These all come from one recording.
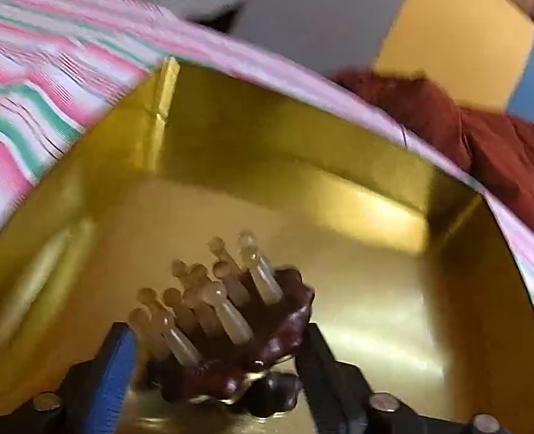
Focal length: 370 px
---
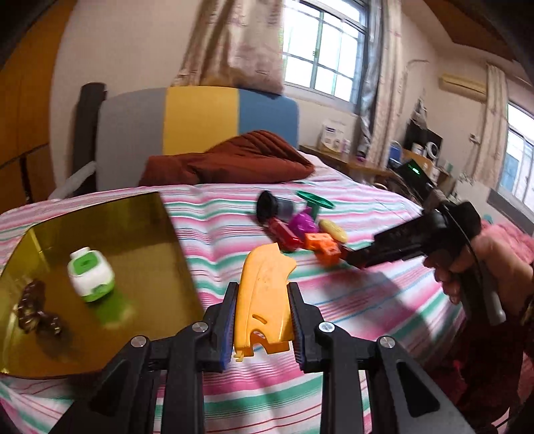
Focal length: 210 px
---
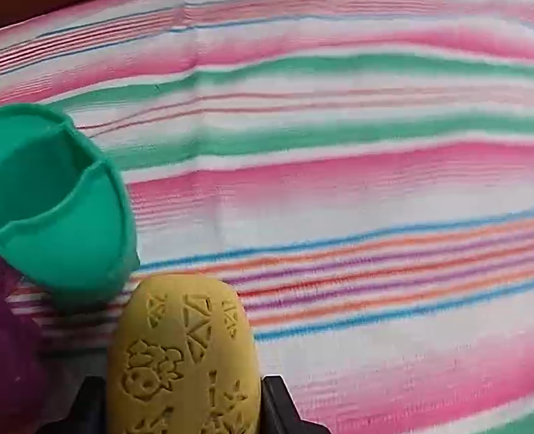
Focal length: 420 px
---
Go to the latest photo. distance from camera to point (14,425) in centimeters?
About 10.6 centimetres.
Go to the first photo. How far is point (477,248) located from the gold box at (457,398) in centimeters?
Straight line: 12.4 centimetres.
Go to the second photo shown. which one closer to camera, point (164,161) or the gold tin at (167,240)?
The gold tin at (167,240), it seems.
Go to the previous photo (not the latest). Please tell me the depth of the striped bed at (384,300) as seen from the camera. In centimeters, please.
Somewhere near 22.8 centimetres.
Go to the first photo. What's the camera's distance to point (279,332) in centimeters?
Approximately 10.2 centimetres.
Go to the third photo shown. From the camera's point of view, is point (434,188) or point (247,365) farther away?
The more distant is point (434,188).
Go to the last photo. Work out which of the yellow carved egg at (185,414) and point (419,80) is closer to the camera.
The yellow carved egg at (185,414) is closest.
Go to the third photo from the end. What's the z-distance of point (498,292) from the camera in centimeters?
About 22.3 centimetres.
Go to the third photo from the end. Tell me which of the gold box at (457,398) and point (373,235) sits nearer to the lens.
Going with the gold box at (457,398).
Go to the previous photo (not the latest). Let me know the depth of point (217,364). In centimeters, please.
Estimated at 6.3 centimetres.
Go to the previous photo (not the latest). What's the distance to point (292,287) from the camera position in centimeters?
It's 11.1 centimetres away.
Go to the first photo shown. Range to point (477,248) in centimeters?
Roughly 26.1 centimetres.
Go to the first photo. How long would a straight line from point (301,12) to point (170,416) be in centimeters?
approx 95.4 centimetres
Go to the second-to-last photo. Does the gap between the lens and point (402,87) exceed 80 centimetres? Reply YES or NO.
YES.
